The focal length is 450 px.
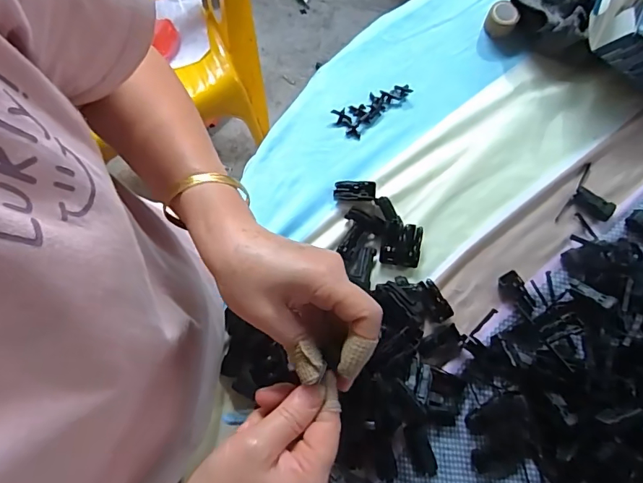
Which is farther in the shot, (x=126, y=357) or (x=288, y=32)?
(x=288, y=32)

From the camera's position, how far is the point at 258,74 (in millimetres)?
1151

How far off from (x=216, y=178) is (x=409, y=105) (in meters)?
0.34

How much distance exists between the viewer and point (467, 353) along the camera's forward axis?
488 mm

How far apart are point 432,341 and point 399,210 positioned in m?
0.15

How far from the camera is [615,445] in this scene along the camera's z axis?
40.5cm

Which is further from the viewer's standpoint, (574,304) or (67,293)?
(574,304)

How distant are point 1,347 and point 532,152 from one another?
21.76 inches

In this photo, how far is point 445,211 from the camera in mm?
527

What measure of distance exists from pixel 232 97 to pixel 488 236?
0.77m

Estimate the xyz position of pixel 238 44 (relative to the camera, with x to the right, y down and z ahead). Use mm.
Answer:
(-197, -469, 1084)

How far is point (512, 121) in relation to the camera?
558mm

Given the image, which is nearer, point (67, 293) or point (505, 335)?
point (67, 293)

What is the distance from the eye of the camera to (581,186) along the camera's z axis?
0.53 m

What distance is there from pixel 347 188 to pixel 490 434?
11.90 inches

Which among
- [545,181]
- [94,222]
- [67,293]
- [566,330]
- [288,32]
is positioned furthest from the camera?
[288,32]

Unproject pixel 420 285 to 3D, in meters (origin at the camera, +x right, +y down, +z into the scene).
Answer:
(0.109, 0.049, 0.497)

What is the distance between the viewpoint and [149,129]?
0.30m

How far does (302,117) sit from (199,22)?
28.18 inches

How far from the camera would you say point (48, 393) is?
0.636 feet

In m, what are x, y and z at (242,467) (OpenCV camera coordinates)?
(-0.042, 0.121, 0.243)

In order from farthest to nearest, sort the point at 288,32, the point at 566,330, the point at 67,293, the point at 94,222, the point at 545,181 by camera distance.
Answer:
the point at 288,32, the point at 545,181, the point at 566,330, the point at 94,222, the point at 67,293

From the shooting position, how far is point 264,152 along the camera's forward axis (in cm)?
54.3
